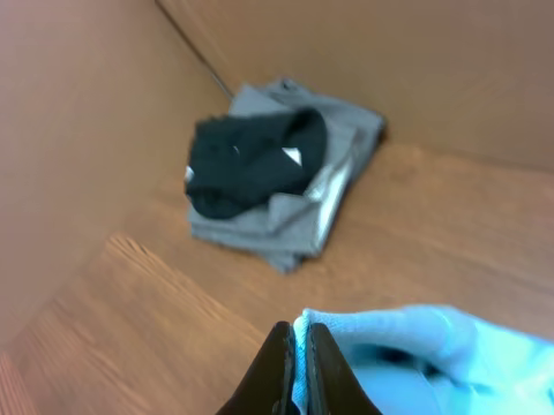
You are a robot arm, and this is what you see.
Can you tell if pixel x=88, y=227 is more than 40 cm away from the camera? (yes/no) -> Yes.
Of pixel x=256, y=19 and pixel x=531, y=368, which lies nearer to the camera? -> Pixel x=531, y=368.
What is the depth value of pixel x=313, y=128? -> Approximately 56.0 cm.
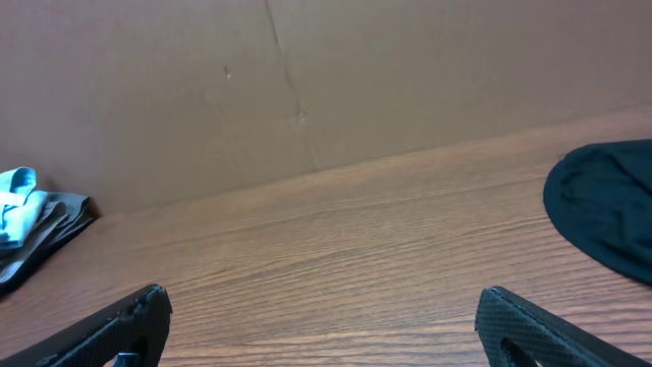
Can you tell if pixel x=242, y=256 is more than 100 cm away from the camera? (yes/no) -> No.
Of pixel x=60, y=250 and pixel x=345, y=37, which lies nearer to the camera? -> Pixel x=345, y=37.
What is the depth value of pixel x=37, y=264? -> Approximately 59.3 cm.
